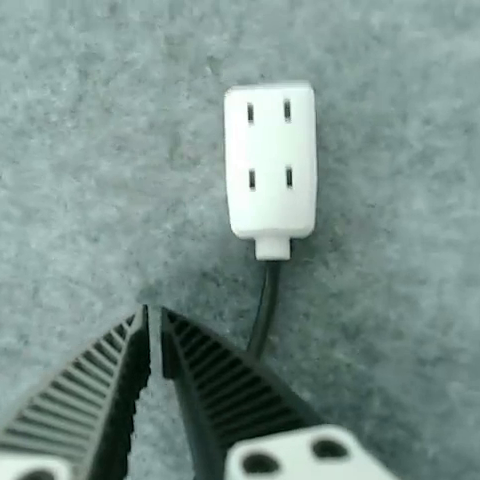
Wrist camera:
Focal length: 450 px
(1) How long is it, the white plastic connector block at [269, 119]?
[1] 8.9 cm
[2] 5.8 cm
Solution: [2] 5.8 cm
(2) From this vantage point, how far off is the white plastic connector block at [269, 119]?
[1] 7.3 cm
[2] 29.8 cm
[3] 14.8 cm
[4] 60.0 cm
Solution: [3] 14.8 cm
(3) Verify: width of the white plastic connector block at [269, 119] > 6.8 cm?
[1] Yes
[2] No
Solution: [2] No
